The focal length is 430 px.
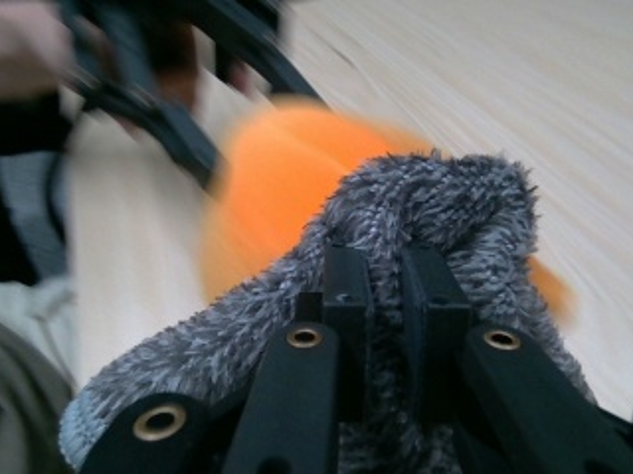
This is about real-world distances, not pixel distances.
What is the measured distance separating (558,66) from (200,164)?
14.28 inches

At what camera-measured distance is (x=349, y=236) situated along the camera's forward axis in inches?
3.99

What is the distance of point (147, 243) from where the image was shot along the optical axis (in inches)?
10.84

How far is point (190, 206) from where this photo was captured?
296mm

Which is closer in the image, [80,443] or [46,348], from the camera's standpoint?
[80,443]

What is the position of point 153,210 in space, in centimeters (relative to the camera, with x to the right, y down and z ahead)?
(-11.0, -1.8, 29.6)

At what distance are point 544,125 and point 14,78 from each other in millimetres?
385

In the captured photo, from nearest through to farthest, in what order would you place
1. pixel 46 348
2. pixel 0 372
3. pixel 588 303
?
pixel 588 303
pixel 0 372
pixel 46 348

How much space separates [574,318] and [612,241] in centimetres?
6.3

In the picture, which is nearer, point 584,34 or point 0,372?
point 0,372

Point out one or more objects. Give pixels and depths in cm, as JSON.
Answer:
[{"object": "blurred orange ball", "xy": [281, 186], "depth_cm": 13.9}, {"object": "grey fuzzy cloth", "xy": [430, 198], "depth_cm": 10.8}]

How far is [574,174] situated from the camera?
0.912 feet

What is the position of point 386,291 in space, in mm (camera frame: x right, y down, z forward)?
(15, 12, 91)

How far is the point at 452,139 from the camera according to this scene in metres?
0.317

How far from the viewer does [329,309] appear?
7.4 cm

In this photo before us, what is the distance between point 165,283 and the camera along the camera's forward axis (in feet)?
0.824

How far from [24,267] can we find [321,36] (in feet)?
1.348

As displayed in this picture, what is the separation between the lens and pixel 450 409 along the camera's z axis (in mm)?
74
